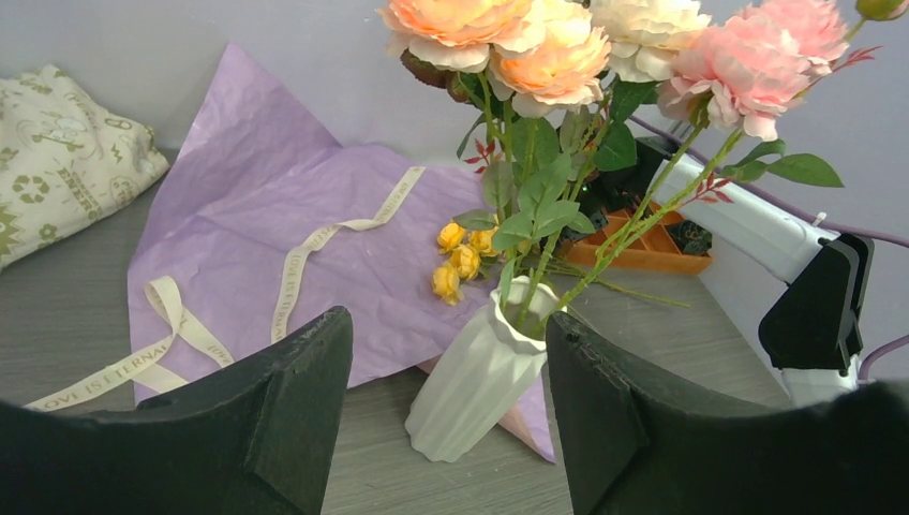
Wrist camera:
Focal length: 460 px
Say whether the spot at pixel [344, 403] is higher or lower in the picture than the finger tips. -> Lower
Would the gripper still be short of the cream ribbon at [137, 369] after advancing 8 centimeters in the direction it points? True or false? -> True
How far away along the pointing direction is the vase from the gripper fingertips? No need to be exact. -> 10 centimeters
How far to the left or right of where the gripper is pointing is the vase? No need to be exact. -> Right 3 centimeters
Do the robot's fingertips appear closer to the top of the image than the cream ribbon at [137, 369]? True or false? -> True
